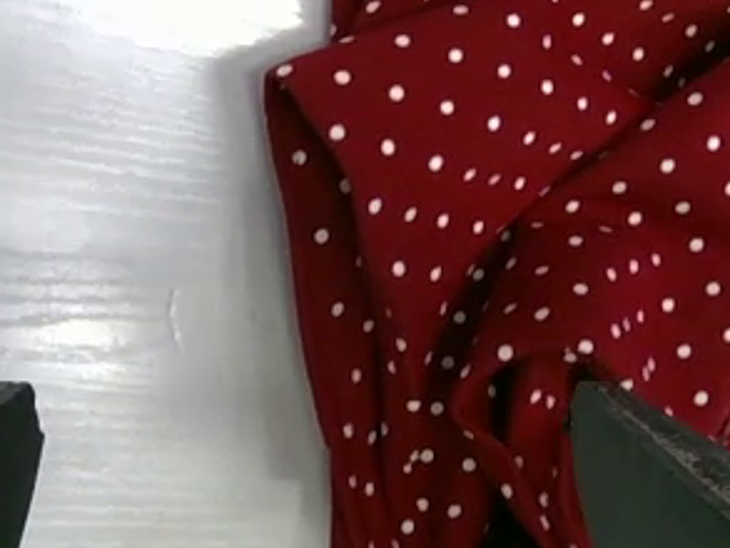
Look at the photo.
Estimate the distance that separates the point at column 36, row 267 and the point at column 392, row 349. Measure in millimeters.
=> It's about 80 millimeters.
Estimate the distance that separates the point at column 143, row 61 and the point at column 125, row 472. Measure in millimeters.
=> It's about 94 millimeters.
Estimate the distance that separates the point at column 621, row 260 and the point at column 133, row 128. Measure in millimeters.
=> It's about 114 millimeters.
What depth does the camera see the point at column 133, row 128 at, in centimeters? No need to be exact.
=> 21 centimeters, roughly.
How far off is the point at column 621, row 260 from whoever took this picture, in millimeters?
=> About 228 millimeters from the camera.
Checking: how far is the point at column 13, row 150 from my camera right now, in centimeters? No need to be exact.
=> About 19 centimeters.
